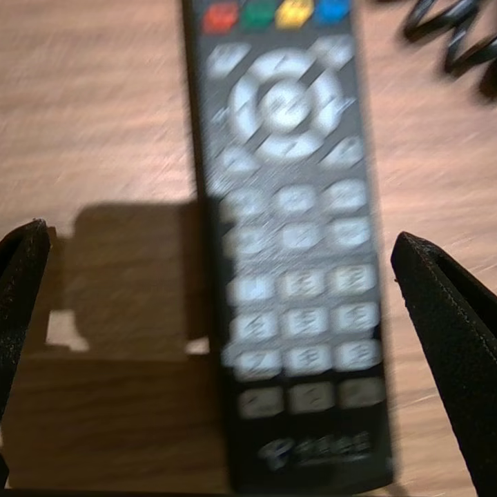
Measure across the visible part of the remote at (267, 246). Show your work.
Actual size ≈ 4.8 cm
Opposite edges: (210, 251), (375, 237)
Size in pixels = sqrt((375 - 210)^2 + (251 - 237)^2) = 166 px
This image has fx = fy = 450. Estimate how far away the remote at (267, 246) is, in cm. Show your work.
Distance = focal length * actual size / size in pixels = 450 * 4.8 / 166 = 13.0 cm
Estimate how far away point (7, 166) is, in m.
0.143
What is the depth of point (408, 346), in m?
0.148
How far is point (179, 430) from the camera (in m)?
0.141
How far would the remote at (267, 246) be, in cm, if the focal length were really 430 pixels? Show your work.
Distance = focal length * actual size / size in pixels = 430 * 4.8 / 166 = 12.4 cm
